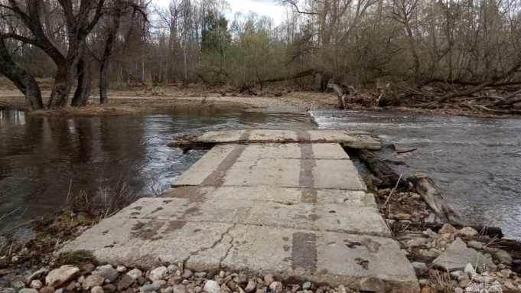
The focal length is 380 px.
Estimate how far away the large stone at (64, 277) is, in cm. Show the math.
Edges: (45, 282), (79, 268)
Actual size ≈ 24.3 cm
Apparent size = √((79 − 45)² + (282 − 268)²) = 37 px
Distance from the camera = focal length × actual size / apparent size = 380 × 24.3 / 37 = 249.6 cm
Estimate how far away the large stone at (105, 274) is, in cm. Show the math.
Edges: (97, 267), (117, 278)
Actual size ≈ 15.4 cm
Apparent size = √((117 − 97)² + (278 − 267)²) = 23 px
Distance from the camera = focal length × actual size / apparent size = 380 × 15.4 / 23 = 254.4 cm
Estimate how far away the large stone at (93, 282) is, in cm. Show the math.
Edges: (81, 285), (103, 277)
Actual size ≈ 15.3 cm
Apparent size = √((103 − 81)² + (285 − 277)²) = 23 px
Distance from the camera = focal length × actual size / apparent size = 380 × 15.3 / 23 = 252.8 cm
